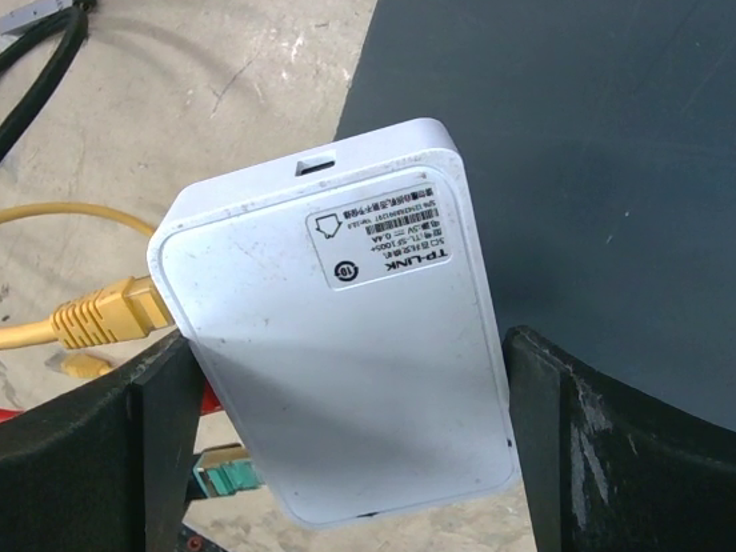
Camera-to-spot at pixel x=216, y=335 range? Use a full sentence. The spot at pixel x=216, y=335 has a depth from the camera of 131 millimetres.
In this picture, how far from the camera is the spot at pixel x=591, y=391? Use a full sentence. The camera sees the spot at pixel x=591, y=391 at a depth of 97 millimetres.
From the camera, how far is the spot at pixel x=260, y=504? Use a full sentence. The estimated depth of the spot at pixel x=260, y=504 from the camera is 350 millimetres.
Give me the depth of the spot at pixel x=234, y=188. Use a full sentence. The estimated depth of the spot at pixel x=234, y=188 from the camera is 125 millimetres.
